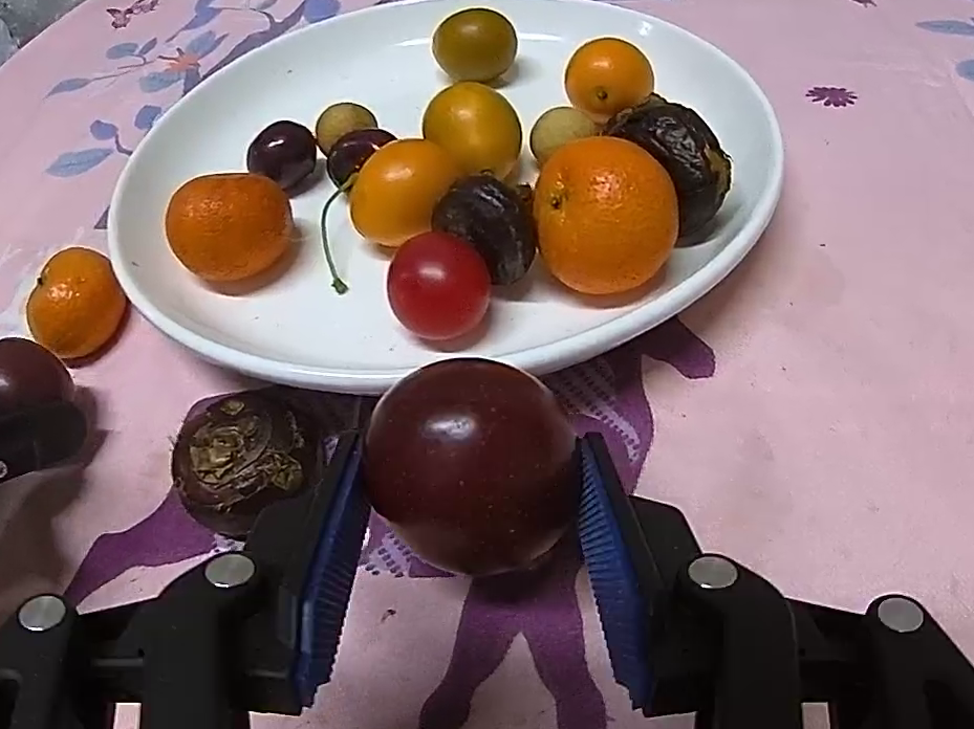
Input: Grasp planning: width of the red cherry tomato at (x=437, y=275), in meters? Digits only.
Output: 0.028
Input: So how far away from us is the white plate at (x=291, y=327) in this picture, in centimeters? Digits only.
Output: 20.0
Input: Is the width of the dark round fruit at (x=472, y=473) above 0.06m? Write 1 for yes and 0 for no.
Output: 0
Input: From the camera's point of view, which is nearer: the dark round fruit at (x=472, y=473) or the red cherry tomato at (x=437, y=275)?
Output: dark round fruit
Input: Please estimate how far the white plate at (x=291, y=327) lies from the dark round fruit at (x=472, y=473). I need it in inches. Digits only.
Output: 4.6
